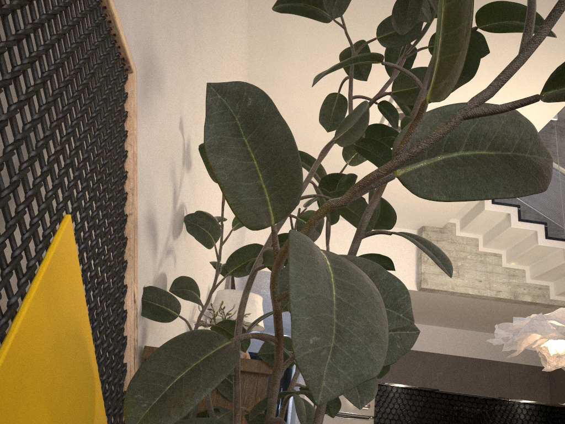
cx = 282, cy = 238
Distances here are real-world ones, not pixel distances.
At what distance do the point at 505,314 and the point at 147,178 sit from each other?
647 cm

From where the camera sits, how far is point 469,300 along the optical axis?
6270 mm

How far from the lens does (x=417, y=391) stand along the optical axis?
7542 millimetres

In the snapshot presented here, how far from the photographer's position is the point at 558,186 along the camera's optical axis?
5.55 metres

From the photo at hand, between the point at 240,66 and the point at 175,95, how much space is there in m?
1.83

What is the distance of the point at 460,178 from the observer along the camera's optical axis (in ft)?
1.67

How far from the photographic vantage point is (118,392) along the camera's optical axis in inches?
27.2

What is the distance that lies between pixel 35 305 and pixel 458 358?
7766 mm

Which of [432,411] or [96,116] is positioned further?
[432,411]

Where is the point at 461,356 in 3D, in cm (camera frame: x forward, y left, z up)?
(743, -272, -179)

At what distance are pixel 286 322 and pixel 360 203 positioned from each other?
8095 millimetres

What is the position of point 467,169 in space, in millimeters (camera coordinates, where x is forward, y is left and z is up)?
(515, -194, 73)

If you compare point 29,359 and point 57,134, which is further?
point 57,134

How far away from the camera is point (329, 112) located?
4.98 ft

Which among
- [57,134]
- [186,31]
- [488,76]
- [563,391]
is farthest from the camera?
[563,391]

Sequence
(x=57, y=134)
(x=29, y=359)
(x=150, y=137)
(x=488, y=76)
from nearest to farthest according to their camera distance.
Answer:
1. (x=29, y=359)
2. (x=57, y=134)
3. (x=150, y=137)
4. (x=488, y=76)

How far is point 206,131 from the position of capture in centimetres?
52

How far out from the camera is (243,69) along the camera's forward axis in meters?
3.47

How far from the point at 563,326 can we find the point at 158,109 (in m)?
2.99

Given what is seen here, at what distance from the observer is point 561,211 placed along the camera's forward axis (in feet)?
17.9

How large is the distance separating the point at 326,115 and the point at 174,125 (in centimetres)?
51

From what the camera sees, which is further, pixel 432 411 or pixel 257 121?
pixel 432 411

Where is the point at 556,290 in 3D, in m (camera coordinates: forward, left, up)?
(5.98, -3.36, -0.63)
